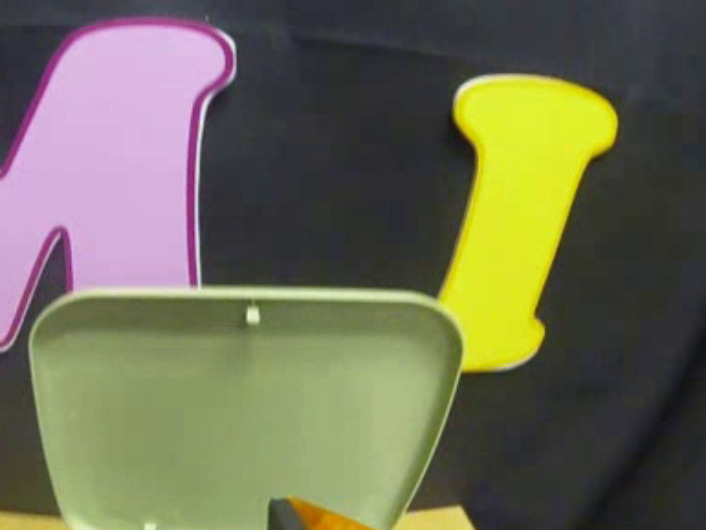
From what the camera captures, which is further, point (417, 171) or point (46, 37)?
point (417, 171)

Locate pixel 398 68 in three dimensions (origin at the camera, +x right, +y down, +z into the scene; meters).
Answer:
(0.042, -0.156, 0.407)

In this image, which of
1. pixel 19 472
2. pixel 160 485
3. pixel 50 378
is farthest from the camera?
pixel 19 472

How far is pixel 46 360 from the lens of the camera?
0.222m

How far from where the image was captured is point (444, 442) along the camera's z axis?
0.604m

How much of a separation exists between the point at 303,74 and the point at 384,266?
0.587 ft

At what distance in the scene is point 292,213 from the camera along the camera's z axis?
43.1 centimetres

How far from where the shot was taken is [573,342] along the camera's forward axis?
57.3cm

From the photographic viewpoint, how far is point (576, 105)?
45.1 centimetres

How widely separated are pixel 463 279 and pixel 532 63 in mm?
207

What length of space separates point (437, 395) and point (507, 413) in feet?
1.244

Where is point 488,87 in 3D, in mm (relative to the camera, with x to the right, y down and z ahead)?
(113, -147, 424)

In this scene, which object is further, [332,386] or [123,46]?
[123,46]

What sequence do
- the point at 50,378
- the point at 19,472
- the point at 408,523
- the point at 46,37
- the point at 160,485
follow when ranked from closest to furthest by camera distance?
1. the point at 50,378
2. the point at 160,485
3. the point at 46,37
4. the point at 19,472
5. the point at 408,523

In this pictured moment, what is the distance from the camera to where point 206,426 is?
0.833 ft

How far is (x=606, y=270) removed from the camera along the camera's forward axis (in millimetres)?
539

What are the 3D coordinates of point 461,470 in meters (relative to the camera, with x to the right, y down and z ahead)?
(0.143, 0.260, 0.643)

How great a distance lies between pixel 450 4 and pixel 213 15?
176 millimetres

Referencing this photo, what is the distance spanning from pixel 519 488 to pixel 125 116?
0.663 m

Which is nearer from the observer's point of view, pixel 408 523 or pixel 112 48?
pixel 112 48

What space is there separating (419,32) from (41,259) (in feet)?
1.120

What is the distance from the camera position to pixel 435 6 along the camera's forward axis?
15.59 inches

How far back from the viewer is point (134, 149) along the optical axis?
37.6 centimetres
